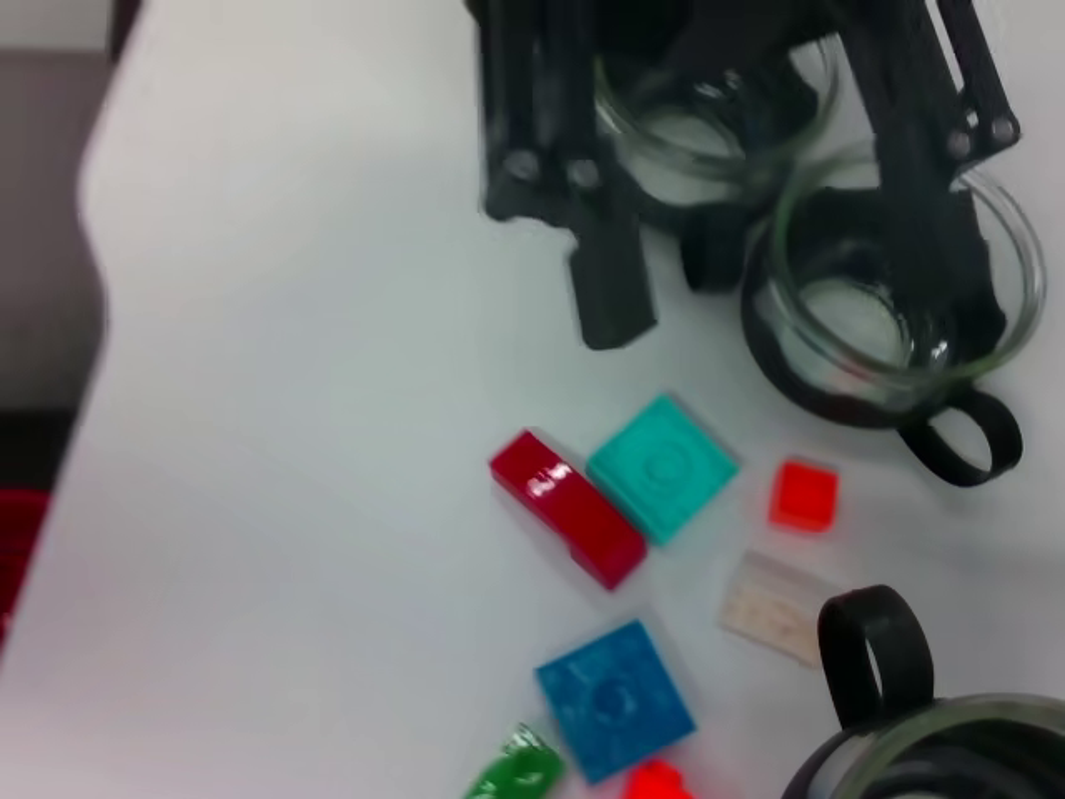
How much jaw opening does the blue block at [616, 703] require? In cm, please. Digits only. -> 3.1
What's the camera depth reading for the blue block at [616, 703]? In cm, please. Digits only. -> 26.4
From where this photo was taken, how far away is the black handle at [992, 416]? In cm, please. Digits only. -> 27.1
